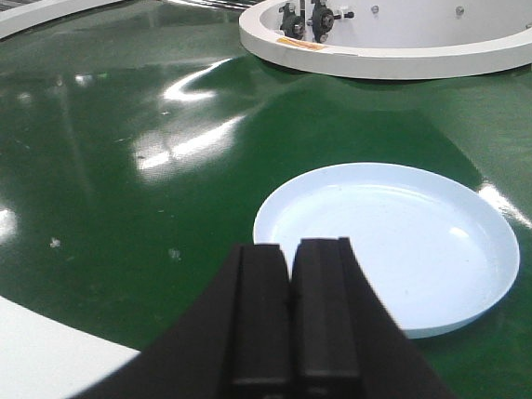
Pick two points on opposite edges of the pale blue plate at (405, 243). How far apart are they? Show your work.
Real span: about 18.1 cm
Endpoints: (292, 179), (501, 299)
Span in the image = sqrt((501 - 292)^2 + (299 - 179)^2) = 241 px
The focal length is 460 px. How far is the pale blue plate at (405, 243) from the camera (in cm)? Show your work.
Depth = focal length * real span / span in the image = 460 * 18.1 / 241 = 34.5 cm
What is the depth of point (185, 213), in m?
0.39
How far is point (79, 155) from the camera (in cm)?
49.6
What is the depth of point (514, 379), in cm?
25.1
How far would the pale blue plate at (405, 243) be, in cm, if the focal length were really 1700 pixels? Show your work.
Depth = focal length * real span / span in the image = 1700 * 18.1 / 241 = 127.7 cm
